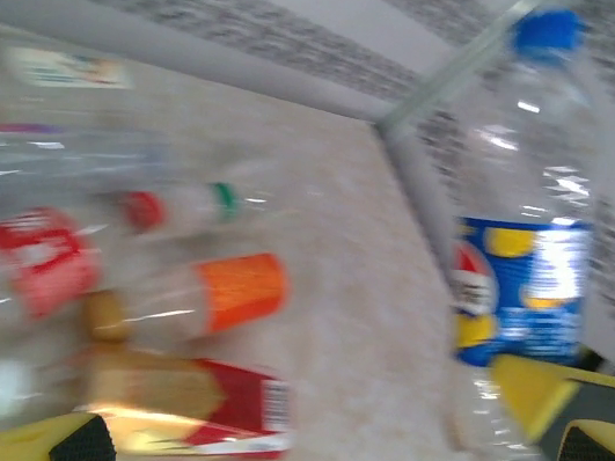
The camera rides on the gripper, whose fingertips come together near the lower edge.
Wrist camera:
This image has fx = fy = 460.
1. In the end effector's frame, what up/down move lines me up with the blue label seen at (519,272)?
It's 0.9 in down in the gripper's frame.
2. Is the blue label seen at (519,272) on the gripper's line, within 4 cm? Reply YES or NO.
NO
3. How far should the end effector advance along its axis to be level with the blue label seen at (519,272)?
5.1 in from the fingertips.
